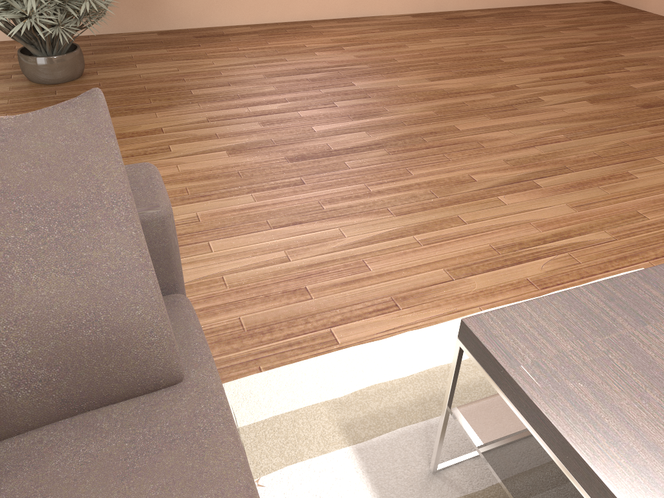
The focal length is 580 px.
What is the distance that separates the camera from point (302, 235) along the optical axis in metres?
2.54

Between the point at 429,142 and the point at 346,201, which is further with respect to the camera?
the point at 429,142

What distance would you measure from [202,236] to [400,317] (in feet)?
3.14

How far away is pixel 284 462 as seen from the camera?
1.59m

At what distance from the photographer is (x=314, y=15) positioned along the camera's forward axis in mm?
5707

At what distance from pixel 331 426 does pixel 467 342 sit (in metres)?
0.61

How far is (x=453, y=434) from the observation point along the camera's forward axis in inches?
66.4

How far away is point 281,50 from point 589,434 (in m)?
4.38

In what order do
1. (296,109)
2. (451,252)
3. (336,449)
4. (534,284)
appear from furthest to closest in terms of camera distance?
1. (296,109)
2. (451,252)
3. (534,284)
4. (336,449)

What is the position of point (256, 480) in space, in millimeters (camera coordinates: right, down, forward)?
(-204, 623, 1550)

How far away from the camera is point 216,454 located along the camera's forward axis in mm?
976

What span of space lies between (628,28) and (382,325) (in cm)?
536

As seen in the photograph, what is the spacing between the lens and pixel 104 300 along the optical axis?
973mm

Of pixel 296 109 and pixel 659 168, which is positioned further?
pixel 296 109

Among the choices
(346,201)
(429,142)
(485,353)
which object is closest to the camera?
(485,353)

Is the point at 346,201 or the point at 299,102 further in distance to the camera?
the point at 299,102

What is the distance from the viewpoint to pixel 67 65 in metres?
3.96

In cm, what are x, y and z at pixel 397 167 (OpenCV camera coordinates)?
(36, -44, 311)

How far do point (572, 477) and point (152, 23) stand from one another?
5.24 meters

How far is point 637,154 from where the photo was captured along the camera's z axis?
3.35m

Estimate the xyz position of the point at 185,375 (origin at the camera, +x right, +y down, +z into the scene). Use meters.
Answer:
(-0.29, 0.25, 1.12)

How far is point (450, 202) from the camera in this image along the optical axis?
2814 millimetres

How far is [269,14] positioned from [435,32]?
1600mm
